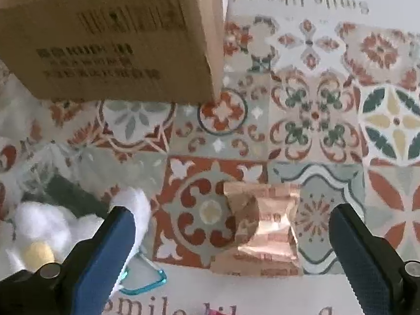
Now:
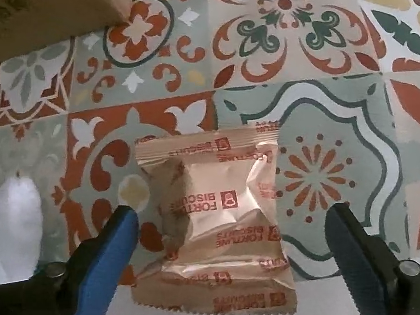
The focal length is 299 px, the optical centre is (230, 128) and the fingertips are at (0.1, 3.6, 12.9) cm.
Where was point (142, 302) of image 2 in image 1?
[216, 270]
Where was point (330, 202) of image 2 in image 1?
[324, 231]
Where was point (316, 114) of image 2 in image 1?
[322, 184]
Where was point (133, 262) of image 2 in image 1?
[202, 253]
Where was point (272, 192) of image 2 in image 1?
[293, 221]
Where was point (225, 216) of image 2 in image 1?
[274, 225]
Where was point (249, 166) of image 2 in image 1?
[287, 204]
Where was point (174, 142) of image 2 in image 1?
[246, 185]
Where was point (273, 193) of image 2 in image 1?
[294, 222]
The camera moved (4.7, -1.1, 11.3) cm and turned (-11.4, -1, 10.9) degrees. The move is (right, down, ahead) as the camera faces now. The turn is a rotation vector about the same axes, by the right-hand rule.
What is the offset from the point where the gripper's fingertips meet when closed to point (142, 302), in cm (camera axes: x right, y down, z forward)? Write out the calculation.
Same point in image 1: (216, 270)
Lens distortion: too large to triangulate
Estimated depth ≈ 11.0 cm
Right of the camera ≈ -3.8 cm
Down from the camera ≈ 7.5 cm
Offset = (right, down, depth) − fingertips = (-3.8, 7.5, 11.0) − (0.1, 3.6, 12.9) = (-3.9, 3.9, -1.9) cm
Would the fingertips close on that exact spot? no
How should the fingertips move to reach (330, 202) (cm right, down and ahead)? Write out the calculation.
Same point in image 1: (324, 231)
Lens distortion: too large to triangulate
Estimated depth ≈ 13.4 cm
Right of the camera ≈ 4.8 cm
Down from the camera ≈ 3.5 cm
Offset = (right, down, depth) − fingertips = (4.8, 3.5, 13.4) − (0.1, 3.6, 12.9) = (4.7, -0.1, 0.5) cm
Would the fingertips close on that exact spot? maybe
